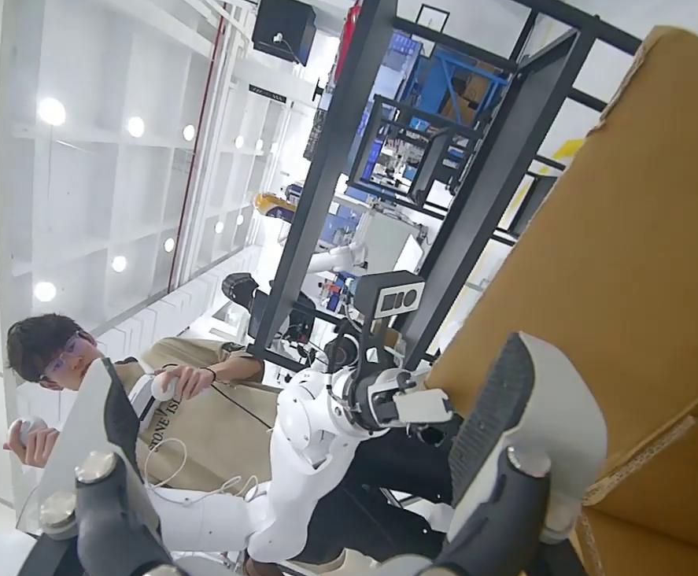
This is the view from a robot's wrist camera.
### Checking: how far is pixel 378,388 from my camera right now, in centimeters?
35.1 cm

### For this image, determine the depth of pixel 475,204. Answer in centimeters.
84.1 cm

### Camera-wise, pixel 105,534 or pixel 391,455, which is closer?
pixel 105,534

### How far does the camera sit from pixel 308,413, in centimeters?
41.6 cm

